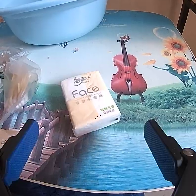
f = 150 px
Width of the tissue pack at x=90, y=102 please. 46 mm
Give the depth of the tissue pack at x=90, y=102 relative to the camera. 148 mm
